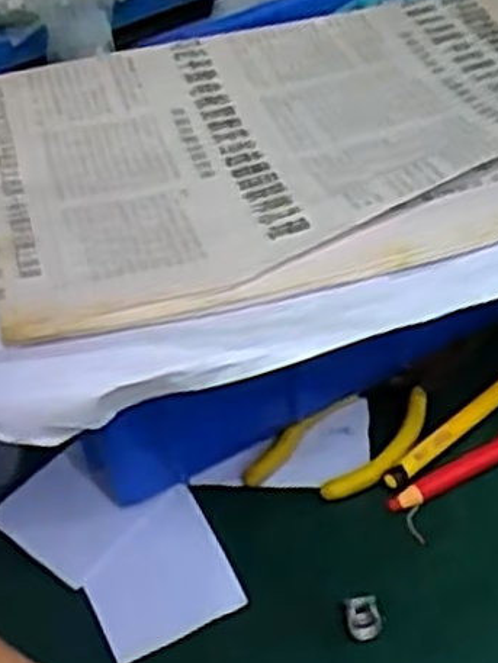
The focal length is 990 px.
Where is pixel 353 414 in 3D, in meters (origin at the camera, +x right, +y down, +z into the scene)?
(0.046, 0.036, 0.432)

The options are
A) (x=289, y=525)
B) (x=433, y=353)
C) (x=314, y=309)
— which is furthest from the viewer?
(x=433, y=353)

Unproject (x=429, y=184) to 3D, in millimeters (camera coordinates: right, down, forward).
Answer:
(66, -54, 362)

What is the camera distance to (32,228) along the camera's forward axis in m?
0.37

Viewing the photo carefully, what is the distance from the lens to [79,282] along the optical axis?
0.35 metres

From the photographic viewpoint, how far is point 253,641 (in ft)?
1.21

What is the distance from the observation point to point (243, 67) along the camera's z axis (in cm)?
46.0

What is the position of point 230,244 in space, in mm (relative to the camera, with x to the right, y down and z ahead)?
(-7, -31, 354)

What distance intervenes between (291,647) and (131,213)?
0.567 feet

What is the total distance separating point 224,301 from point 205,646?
13.0cm

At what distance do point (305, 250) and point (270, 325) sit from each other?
3.7 cm

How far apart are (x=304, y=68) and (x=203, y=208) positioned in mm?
110

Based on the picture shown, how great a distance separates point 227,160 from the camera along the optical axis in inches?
16.03

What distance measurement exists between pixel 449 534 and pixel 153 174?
18.7 centimetres

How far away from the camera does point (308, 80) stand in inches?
17.43

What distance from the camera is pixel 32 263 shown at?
0.36 metres

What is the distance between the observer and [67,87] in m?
0.46

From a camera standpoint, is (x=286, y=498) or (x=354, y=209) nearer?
(x=354, y=209)

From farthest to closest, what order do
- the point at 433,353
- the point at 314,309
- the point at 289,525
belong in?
the point at 433,353
the point at 289,525
the point at 314,309

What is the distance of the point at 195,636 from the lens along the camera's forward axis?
369 millimetres

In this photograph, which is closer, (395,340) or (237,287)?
(237,287)

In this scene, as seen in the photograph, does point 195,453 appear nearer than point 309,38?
Yes

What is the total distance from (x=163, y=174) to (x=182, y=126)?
3.4 centimetres
